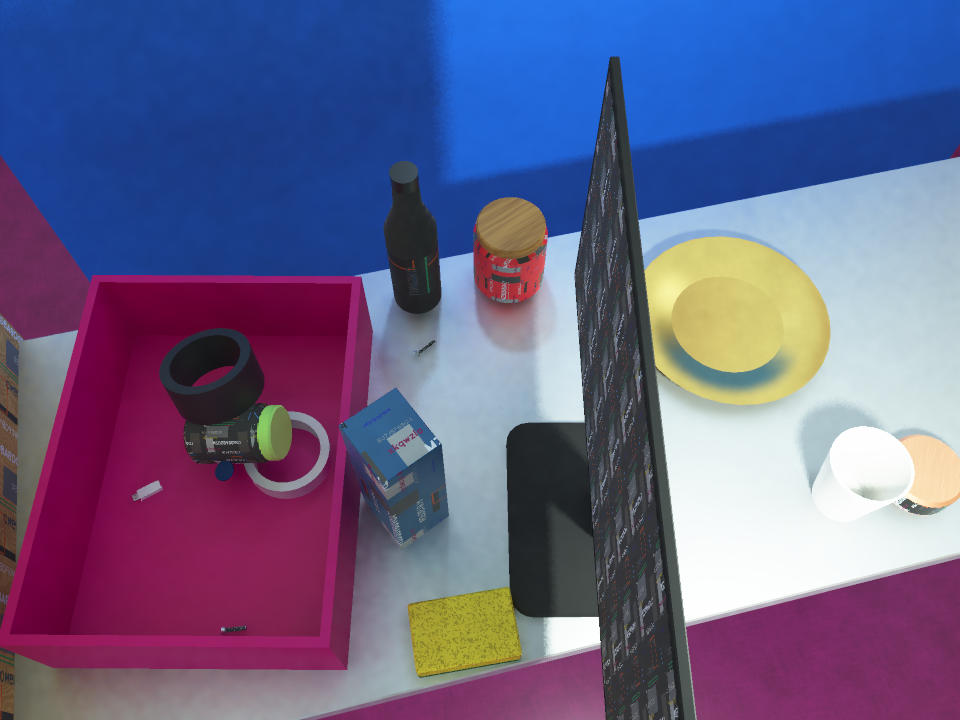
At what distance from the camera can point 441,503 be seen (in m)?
0.92

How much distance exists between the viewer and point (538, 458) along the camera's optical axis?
39.21 inches

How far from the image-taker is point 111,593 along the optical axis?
3.055 ft

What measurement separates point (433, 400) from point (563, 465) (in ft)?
0.56

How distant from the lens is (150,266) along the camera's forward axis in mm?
1478

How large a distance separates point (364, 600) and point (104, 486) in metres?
0.33

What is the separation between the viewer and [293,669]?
0.90 m

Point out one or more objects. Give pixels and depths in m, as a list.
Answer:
- box (397, 467): 0.786 m

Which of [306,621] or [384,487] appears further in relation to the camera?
[306,621]

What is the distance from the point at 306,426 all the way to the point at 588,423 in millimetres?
328

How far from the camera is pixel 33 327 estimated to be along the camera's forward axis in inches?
79.60

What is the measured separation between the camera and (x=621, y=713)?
70.2cm

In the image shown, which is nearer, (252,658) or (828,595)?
(252,658)

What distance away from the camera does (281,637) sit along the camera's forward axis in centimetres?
79.6

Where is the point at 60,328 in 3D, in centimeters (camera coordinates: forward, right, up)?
(202.1, -96.1, 7.2)

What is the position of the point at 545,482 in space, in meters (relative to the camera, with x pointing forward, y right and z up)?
(0.982, 0.073, -0.136)

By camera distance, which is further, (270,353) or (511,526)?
(270,353)

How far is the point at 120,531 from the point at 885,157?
1.51m
